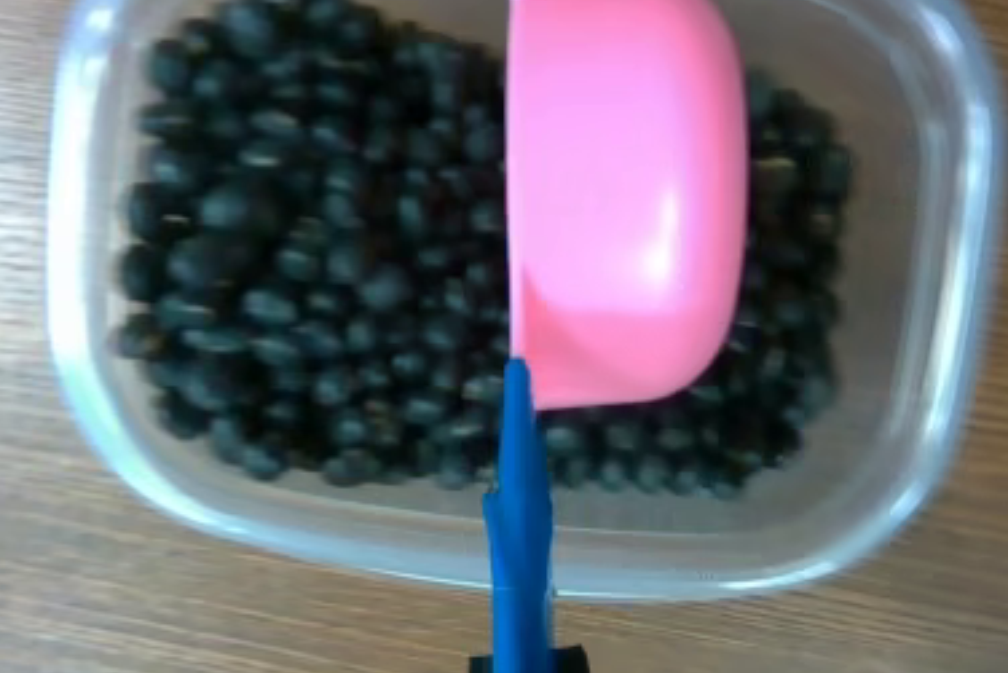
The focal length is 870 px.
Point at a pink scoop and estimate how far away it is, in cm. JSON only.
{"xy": [628, 167], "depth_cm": 12.3}
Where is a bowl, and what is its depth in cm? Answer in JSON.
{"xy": [853, 25], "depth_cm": 15.6}
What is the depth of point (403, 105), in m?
0.17
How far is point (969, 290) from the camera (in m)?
0.15
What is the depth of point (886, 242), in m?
0.18
